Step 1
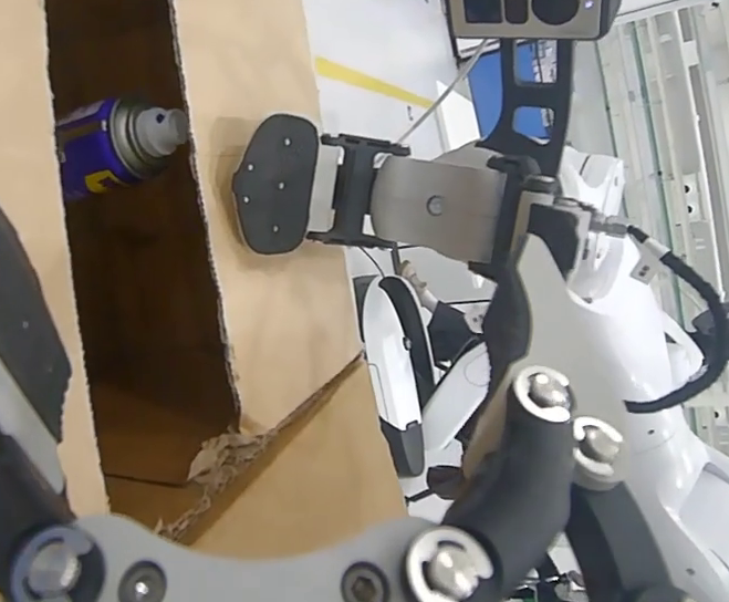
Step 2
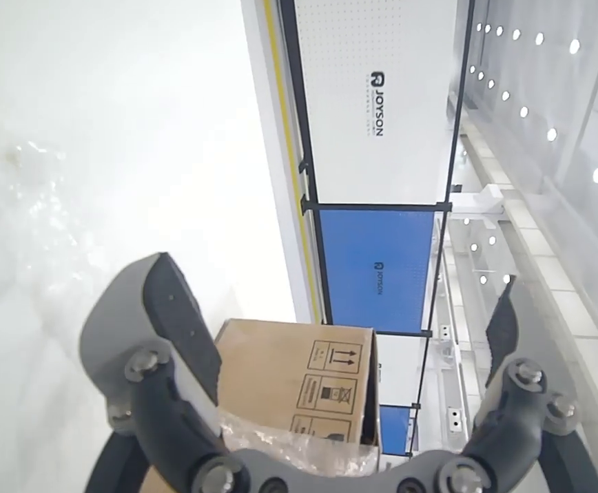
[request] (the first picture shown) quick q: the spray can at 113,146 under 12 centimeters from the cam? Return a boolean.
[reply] false
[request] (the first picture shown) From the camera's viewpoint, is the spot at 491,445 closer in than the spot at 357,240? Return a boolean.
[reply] true
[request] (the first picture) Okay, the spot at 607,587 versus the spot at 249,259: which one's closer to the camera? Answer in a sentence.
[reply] Looking at the spot at 607,587 and the spot at 249,259, what sits nearer the lens is the spot at 607,587.
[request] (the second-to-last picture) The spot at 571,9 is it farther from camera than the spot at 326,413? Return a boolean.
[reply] false
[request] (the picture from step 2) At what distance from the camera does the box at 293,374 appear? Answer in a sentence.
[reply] The distance from the camera to the box at 293,374 comes out to 30.0 centimeters.
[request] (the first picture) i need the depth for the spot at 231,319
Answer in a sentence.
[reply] The spot at 231,319 sits 20.4 centimeters from the camera.
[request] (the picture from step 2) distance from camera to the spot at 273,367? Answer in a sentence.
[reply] The distance from the camera to the spot at 273,367 is 31.1 centimeters.
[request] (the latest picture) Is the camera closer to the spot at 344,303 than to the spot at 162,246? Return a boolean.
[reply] false
